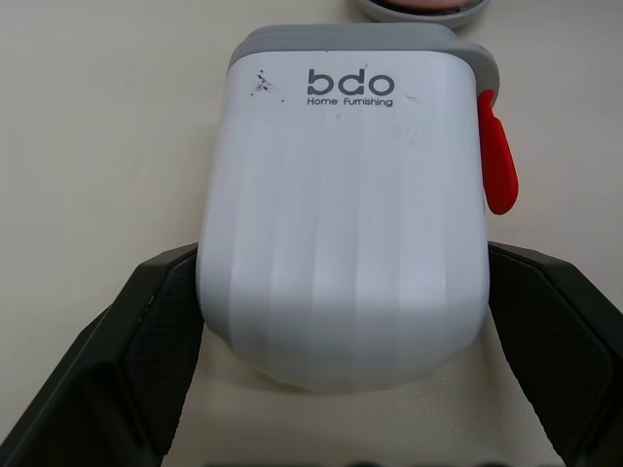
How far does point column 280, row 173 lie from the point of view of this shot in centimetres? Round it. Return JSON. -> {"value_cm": 8}
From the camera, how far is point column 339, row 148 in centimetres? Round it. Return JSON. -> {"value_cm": 8}
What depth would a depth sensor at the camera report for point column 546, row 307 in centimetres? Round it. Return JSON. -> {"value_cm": 7}
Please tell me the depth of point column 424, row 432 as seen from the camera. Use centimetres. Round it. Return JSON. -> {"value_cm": 9}
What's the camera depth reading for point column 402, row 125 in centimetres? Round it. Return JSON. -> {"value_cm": 8}
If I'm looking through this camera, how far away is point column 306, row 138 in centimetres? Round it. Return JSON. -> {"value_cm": 8}
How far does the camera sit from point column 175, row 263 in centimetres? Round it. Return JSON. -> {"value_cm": 8}
